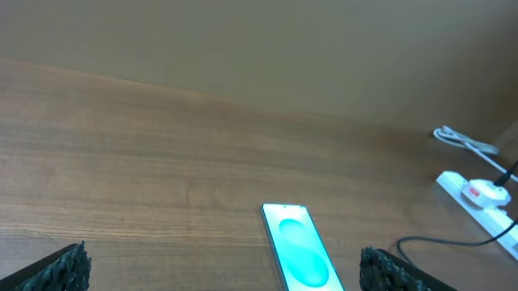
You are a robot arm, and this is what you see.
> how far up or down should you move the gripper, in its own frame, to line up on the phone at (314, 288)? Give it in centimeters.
down by 19.3
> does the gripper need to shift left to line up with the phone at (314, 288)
Nope
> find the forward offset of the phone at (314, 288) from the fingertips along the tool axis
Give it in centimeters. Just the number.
14.9
